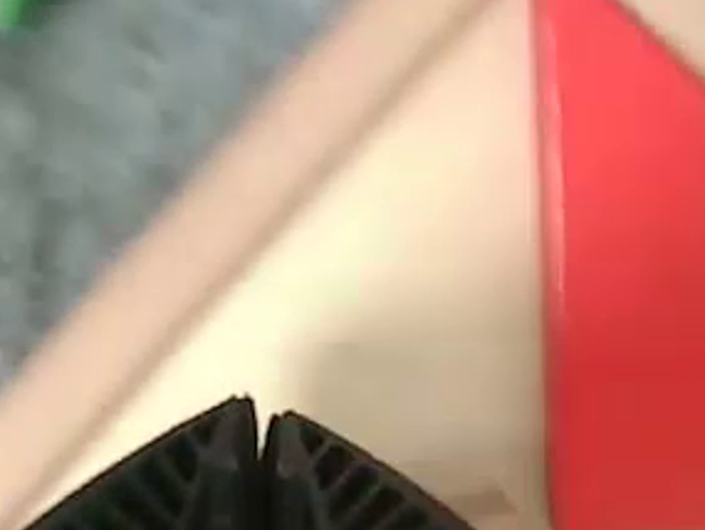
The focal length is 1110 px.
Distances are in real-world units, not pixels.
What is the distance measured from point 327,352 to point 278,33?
1.51 inches

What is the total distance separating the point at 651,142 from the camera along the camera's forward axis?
124 millimetres

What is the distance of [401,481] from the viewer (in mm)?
111

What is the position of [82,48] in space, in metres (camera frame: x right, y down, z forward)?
(-0.032, -0.025, 0.131)

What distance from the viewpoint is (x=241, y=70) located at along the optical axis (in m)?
0.132

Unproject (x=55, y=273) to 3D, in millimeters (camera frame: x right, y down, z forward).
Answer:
(-36, 1, 134)

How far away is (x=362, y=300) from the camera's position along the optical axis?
0.434 ft

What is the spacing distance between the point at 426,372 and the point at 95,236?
0.141 feet

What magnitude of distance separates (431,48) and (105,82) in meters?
0.039

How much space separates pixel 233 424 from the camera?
0.118 metres

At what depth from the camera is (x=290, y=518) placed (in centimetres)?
11.4

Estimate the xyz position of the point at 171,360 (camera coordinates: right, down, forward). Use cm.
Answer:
(-2.2, 1.1, 13.4)

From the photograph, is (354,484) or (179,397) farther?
(179,397)

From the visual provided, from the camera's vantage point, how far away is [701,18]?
12.4cm

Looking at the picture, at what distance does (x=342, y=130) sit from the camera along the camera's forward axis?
0.407 ft

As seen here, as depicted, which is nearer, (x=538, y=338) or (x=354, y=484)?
(x=354, y=484)

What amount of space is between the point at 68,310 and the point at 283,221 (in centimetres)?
2.9

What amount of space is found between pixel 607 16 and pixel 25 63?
0.220 ft

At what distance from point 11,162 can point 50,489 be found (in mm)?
40

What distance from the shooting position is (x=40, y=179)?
0.133m
